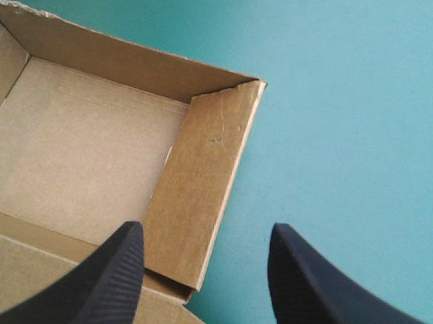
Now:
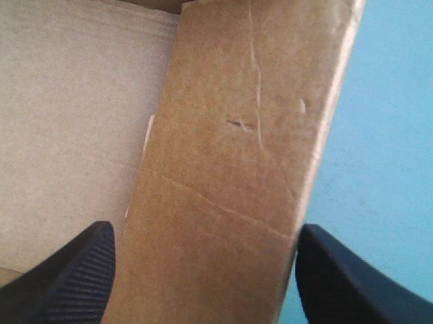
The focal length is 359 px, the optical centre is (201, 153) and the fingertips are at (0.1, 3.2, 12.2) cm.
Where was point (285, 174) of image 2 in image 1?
[230, 153]
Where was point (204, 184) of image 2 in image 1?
[196, 168]
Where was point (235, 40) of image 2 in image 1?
[215, 109]
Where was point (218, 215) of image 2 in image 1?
[201, 178]
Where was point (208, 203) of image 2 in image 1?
[197, 175]
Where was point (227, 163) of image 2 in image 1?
[207, 157]
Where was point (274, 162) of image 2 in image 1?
[227, 150]
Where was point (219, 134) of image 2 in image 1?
[205, 146]
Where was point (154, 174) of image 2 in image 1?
[170, 173]
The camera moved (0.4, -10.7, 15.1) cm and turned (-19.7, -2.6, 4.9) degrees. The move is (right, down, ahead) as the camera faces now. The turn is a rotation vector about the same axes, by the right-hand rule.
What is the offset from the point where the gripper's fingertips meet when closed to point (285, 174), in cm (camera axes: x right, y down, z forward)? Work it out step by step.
Match in image 1: (230, 153)
Lens distortion: small
Without the rotation = (230, 153) rotated by (19.7, 2.6, -4.9) degrees = (243, 21)
Shift in y = 21 − 174 = -153 px
Pixels from centre = 21 − 153 = -132 px
Depth = (focal length × move down − pixels from centre × move ahead) ÷ shift = (359 × (-10.7) − (-132) × 15.1) ÷ (-153) = (-3841.3 − (-1993.2)) ÷ (-153) = -1848.1 ÷ (-153) = 12.1 cm
Right of the camera = (x − centre x) × depth ÷ focal length = (285 − 201) × 12.1 ÷ 359 = 2.8 cm
Down from the camera = (y − centre y) × depth ÷ focal length = (174 − 153) × 12.1 ÷ 359 = 0.7 cm
From the fingertips = (right, down, depth) − fingertips = (2.8, 0.7, 12.1) − (0.1, 3.2, 12.2) = (2.7, -2.5, -0.1) cm
Would closing now pinch that exact spot? no
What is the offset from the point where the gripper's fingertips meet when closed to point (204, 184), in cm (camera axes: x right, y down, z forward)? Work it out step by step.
Match in image 1: (196, 168)
Lens distortion: small
Without the rotation = (196, 168) rotated by (19.7, 2.6, -4.9) degrees = (208, 41)
Shift in y = 41 − 184 = -143 px
Pixels from centre = 41 − 153 = -112 px
Depth = (focal length × move down − pixels from centre × move ahead) ÷ shift = (359 × (-10.7) − (-112) × 15.1) ÷ (-143) = (-3841.3 − (-1691.2)) ÷ (-143) = -2150.1 ÷ (-143) = 15.0 cm
Right of the camera = (x − centre x) × depth ÷ focal length = (204 − 201) × 15.0 ÷ 359 = 0.1 cm
Down from the camera = (y − centre y) × depth ÷ focal length = (184 − 153) × 15.0 ÷ 359 = 1.3 cm
From the fingertips = (right, down, depth) − fingertips = (0.1, 1.3, 15.0) − (0.1, 3.2, 12.2) = (0.0, -1.9, 2.8) cm
Would closing now pinch that exact spot? no
